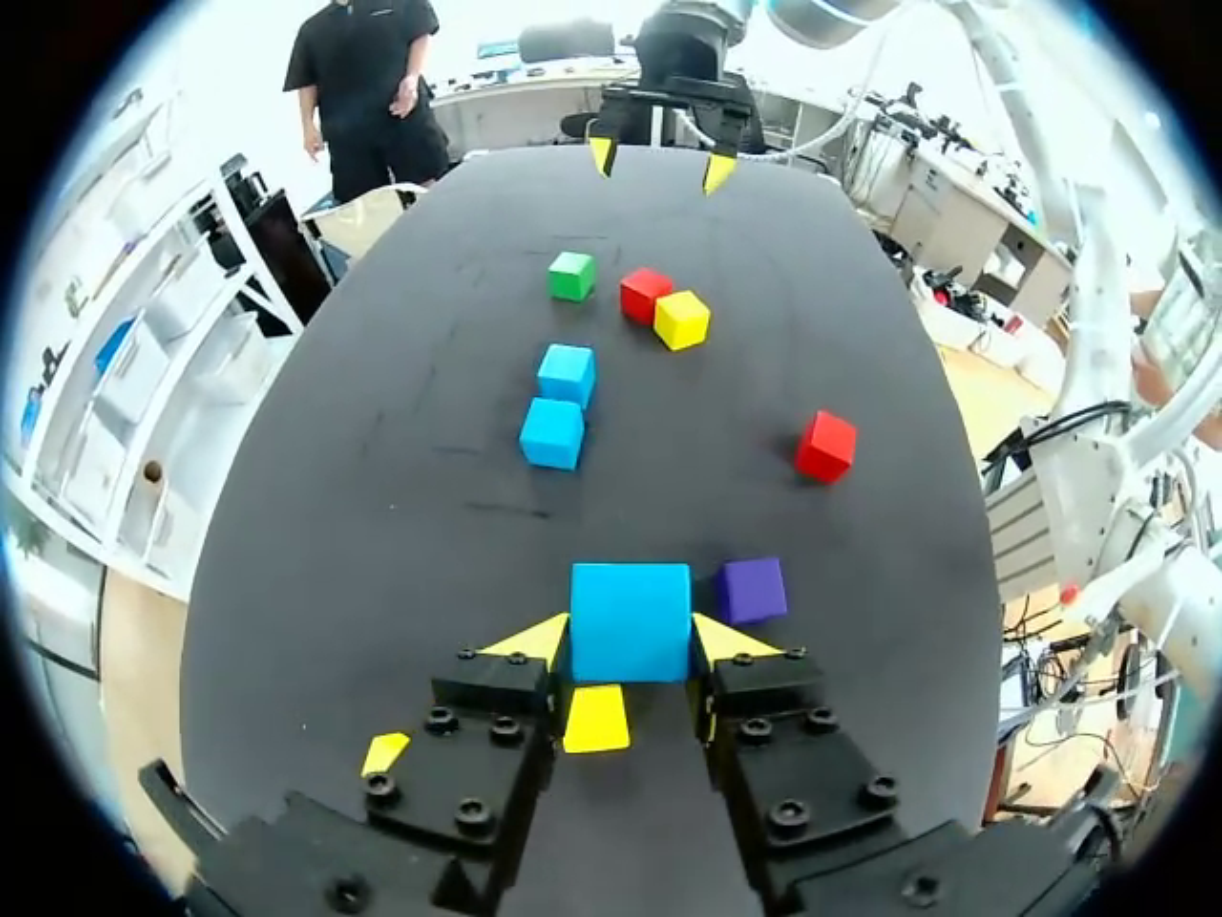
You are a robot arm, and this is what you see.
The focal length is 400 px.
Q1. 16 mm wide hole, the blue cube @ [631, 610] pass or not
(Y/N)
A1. N

